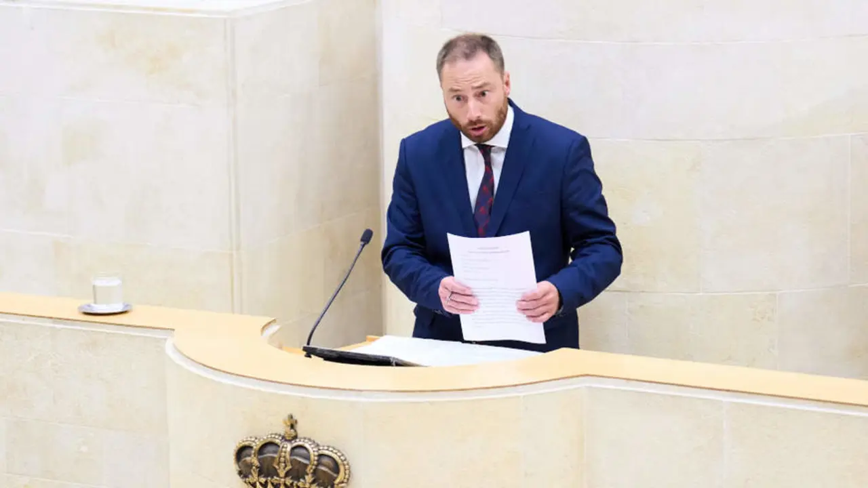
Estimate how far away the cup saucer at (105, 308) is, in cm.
1094.5
